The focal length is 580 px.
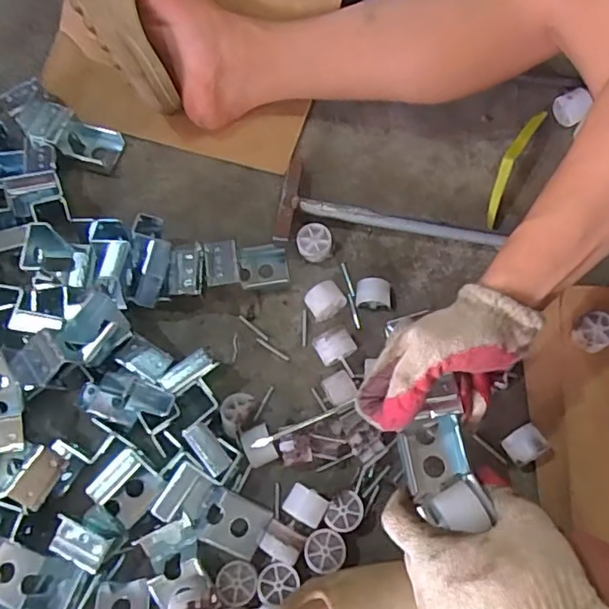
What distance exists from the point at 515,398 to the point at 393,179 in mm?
258

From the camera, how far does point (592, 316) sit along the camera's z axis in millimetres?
528

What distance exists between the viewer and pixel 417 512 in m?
0.375

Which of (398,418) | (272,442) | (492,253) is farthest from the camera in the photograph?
(492,253)

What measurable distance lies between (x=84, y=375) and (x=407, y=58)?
16.73 inches

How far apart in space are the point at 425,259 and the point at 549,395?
0.178 meters

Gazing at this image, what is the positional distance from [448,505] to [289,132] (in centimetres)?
44.3

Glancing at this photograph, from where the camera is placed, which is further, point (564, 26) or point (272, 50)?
point (272, 50)

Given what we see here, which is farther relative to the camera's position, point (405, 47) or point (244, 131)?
point (244, 131)

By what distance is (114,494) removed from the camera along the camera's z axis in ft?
1.652

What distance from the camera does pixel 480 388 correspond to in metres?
0.416

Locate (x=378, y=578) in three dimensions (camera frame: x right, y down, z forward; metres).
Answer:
(0.057, 0.208, 0.440)

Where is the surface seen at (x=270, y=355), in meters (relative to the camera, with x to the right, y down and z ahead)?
(-0.033, 0.049, 0.569)

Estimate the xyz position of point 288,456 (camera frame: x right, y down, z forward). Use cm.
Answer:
(-1.3, 13.4, 51.0)

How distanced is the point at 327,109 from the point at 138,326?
0.315 metres

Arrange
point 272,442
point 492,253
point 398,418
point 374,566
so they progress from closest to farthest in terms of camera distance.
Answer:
1. point 398,418
2. point 374,566
3. point 272,442
4. point 492,253

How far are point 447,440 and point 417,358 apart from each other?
0.303 ft

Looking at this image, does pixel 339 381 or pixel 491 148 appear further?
pixel 491 148

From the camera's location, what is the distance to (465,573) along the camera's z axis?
0.330 meters

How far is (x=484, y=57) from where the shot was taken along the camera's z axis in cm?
54.7

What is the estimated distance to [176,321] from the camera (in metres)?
0.585

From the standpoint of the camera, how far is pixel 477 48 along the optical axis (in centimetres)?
53.8

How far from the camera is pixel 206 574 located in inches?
19.17
